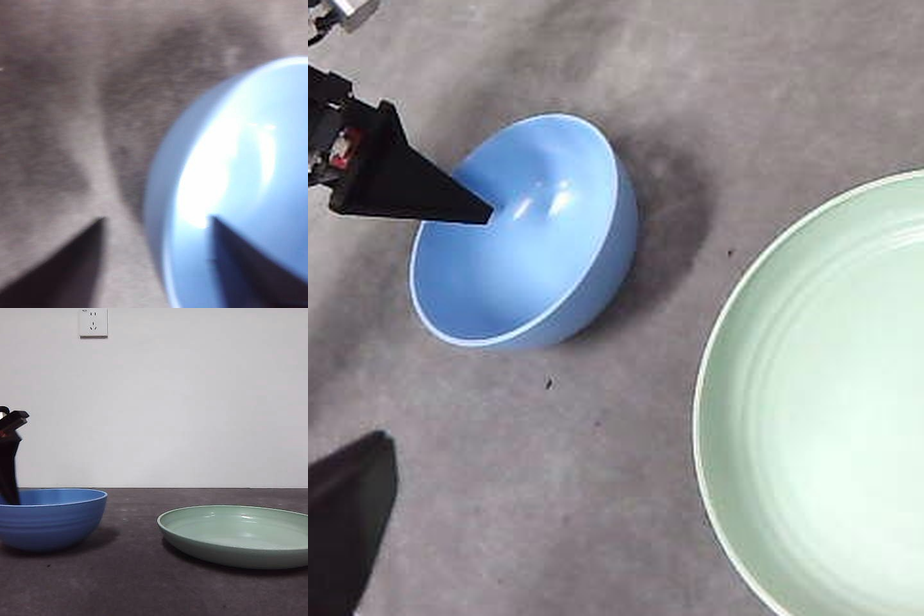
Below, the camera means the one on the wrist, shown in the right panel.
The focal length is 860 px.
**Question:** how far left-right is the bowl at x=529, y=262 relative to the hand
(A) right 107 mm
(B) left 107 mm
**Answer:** (B)

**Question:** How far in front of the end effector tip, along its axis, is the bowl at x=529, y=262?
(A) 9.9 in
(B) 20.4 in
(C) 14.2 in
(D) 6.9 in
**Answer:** (C)

